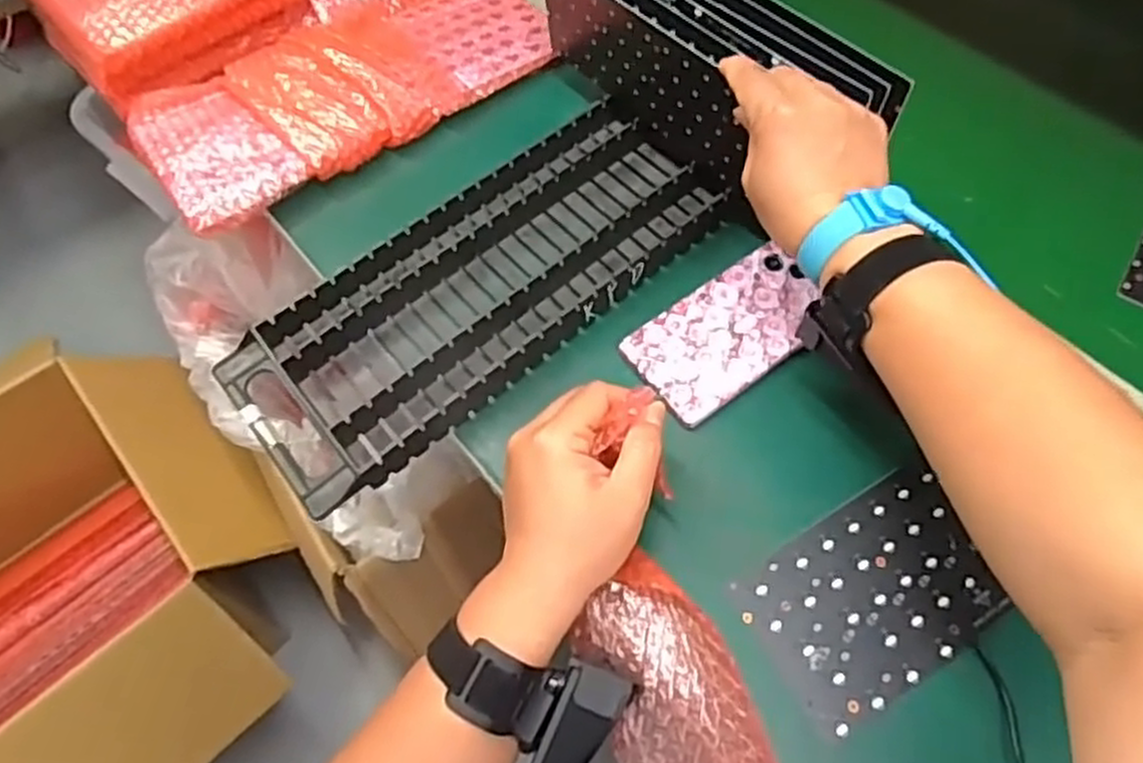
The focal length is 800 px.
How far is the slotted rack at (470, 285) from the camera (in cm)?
56.3
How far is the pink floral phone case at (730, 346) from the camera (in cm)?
53.9
